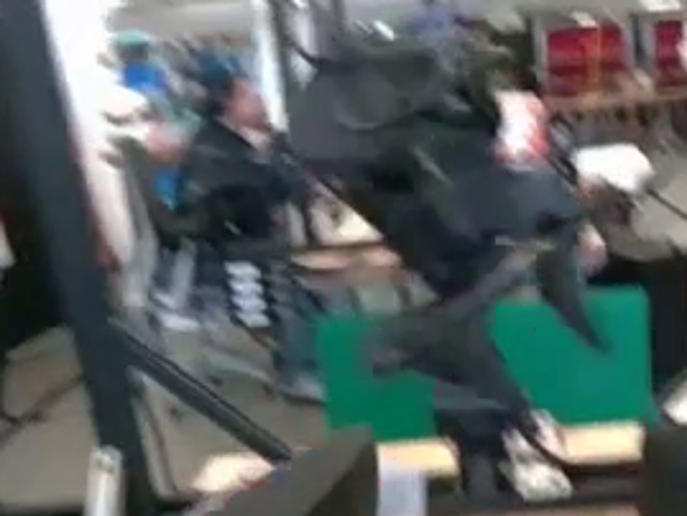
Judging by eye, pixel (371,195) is fifty-three centimetres from the camera.
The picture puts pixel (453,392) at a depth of eighty-one centimetres.
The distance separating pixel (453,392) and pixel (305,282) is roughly one hundred forty-seven centimetres.
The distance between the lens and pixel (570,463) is eighty-five centimetres.
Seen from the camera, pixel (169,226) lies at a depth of two hundred forty-six centimetres.
